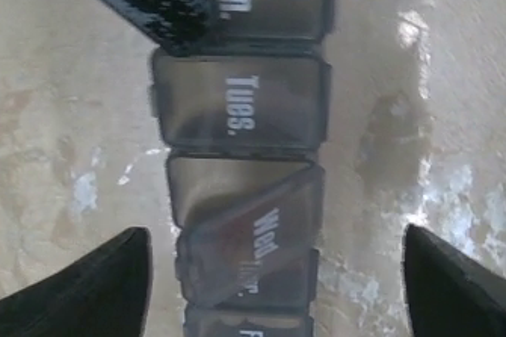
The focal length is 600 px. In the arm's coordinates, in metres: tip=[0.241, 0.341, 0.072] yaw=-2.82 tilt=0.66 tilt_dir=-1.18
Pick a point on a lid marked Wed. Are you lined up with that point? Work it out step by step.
Lid marked Wed: pixel (265, 215)
Where the gripper would land if lowered vertically: (274, 234)
Gap right in the picture ≈ -0.002 m
Gap up in the picture ≈ 0.006 m
Picture right, in the arm's axes = (cos(yaw), sin(yaw)) = (cos(-2.82), sin(-2.82)) = (-0.949, -0.316)
Picture up, in the arm's axes = (-sin(yaw), cos(yaw)) = (0.316, -0.949)
Move = gap right × picture right + gap up × picture up = -0.002 × (-0.949, -0.316) + 0.006 × (0.316, -0.949) = (0.004, -0.005) m
New position = tip + move = (0.241, 0.341) + (0.004, -0.005) = (0.245, 0.336) m
Distance to move = √(0.004² + (-0.005)²) = 0.006 m
Lined up (within 0.02 m)? 0.006 < 0.02, so yes
